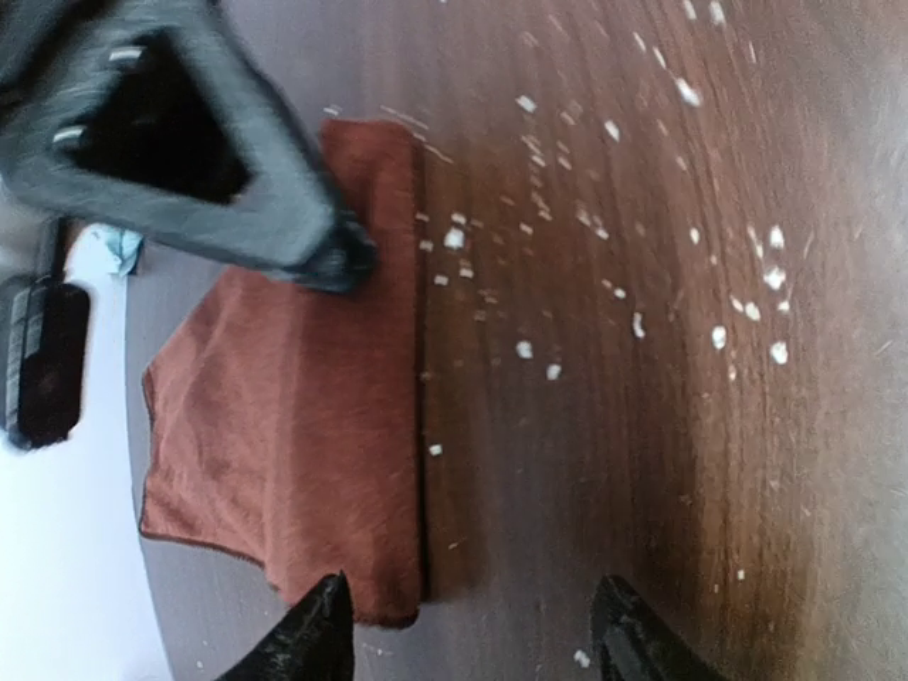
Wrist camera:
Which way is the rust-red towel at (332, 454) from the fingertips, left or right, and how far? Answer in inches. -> left by 1.5 inches
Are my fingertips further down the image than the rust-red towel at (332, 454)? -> yes
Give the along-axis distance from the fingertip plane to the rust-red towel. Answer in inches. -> roughly 1.6 inches
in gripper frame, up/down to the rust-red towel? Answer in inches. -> up by 0.3 inches
